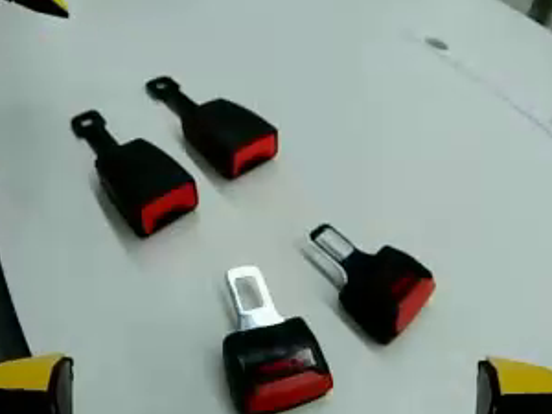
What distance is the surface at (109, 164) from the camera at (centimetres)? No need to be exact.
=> 25
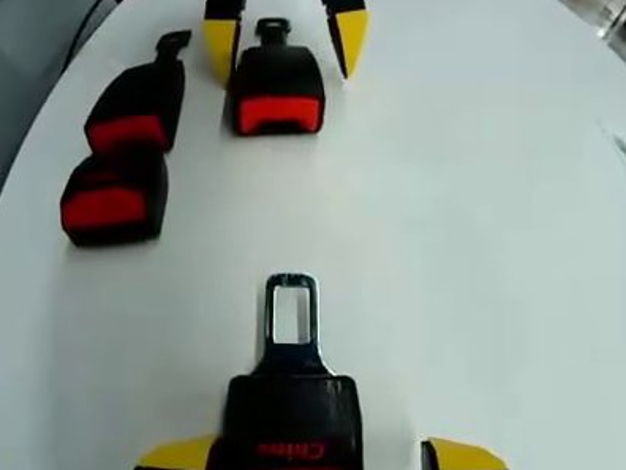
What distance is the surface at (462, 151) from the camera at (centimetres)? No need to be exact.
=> 22
